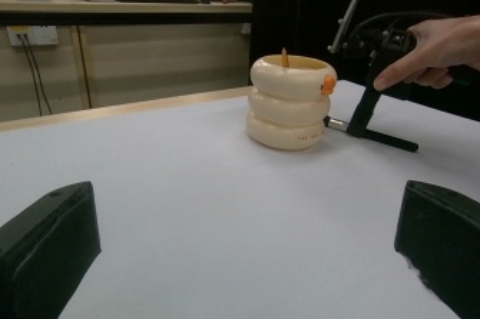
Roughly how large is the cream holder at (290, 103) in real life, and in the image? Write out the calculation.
Actual size: about 9.5 cm
Edge pixels: (248, 98), (328, 106)
Size in pixels = sqrt((328 - 248)^2 + (106 - 98)^2) = 80 px
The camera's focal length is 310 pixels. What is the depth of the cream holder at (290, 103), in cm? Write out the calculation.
Distance = focal length * actual size / size in pixels = 310 * 9.5 / 80 = 36.8 cm
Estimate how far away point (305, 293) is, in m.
0.210
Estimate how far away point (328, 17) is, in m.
1.271
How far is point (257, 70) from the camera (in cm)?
36.3
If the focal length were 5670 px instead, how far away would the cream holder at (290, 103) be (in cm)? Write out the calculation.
Distance = focal length * actual size / size in pixels = 5670 * 9.5 / 80 = 673.3 cm
